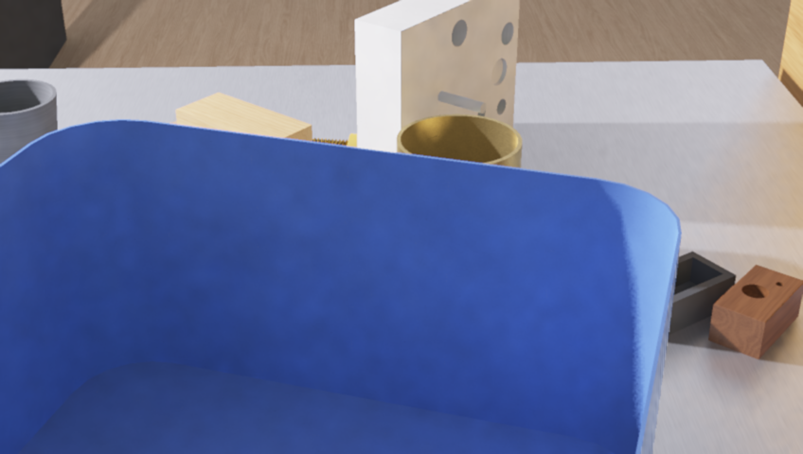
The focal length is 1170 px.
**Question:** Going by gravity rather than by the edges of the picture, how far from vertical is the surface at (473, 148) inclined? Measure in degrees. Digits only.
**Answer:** 0

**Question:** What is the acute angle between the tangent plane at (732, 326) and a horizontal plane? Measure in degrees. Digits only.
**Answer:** 90

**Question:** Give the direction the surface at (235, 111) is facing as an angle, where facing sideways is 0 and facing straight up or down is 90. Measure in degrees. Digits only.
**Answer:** 90

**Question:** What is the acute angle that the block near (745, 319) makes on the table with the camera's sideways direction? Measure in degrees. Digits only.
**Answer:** 51

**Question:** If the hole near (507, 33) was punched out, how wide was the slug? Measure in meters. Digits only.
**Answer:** 0.02

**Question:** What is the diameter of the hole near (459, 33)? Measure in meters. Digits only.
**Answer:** 0.02

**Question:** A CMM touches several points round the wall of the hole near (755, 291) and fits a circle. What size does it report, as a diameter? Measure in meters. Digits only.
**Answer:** 0.02

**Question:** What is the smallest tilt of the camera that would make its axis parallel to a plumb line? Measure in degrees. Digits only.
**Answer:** 61

